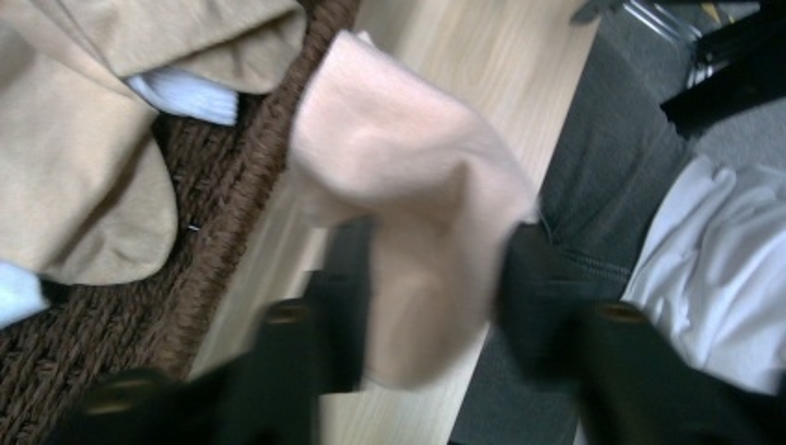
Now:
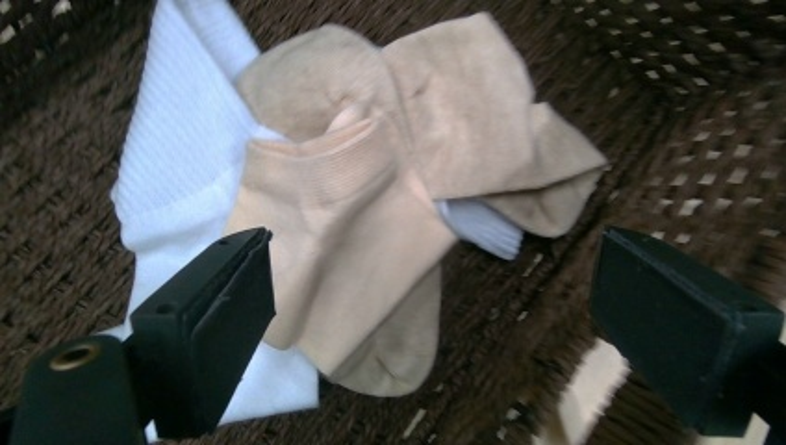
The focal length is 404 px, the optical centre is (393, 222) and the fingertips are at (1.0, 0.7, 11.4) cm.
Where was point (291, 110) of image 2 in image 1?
out of view
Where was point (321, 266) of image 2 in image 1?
out of view
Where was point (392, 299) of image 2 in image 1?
[94, 183]
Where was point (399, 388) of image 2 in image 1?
[143, 269]
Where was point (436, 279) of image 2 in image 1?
[156, 158]
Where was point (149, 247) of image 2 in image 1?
out of view
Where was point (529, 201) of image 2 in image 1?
[228, 59]
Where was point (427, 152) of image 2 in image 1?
[96, 27]
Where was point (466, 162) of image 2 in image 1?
[143, 29]
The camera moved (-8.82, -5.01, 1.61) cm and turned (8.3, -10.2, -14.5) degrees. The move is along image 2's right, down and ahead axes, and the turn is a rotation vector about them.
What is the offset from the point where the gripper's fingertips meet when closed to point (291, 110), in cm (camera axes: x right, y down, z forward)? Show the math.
In image 1: out of view, so can't triangulate
Depth ≈ 16.8 cm
Right of the camera = (x − centre x) × depth / focal length = (291 − 393) × 16.8 / 404 = -4.2 cm
Down from the camera = (y − centre y) × depth / focal length = (110 − 222) × 16.8 / 404 = -4.7 cm
From the fingertips = (right, down, depth) − fingertips = (-4.2, -4.7, 16.8) − (1.0, 0.7, 11.4) = (-5.2, -5.4, 5.4) cm
Would closing now pinch that exact spot? no
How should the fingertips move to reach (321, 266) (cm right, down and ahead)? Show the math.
In image 1: out of view, so can't triangulate
Depth ≈ 15.4 cm
Right of the camera = (x − centre x) × depth / focal length = (321 − 393) × 15.4 / 404 = -2.7 cm
Down from the camera = (y − centre y) × depth / focal length = (266 − 222) × 15.4 / 404 = 1.7 cm
From the fingertips = (right, down, depth) − fingertips = (-2.7, 1.7, 15.4) − (1.0, 0.7, 11.4) = (-3.7, 1.0, 4.0) cm
Would closing now pinch that exact spot? no
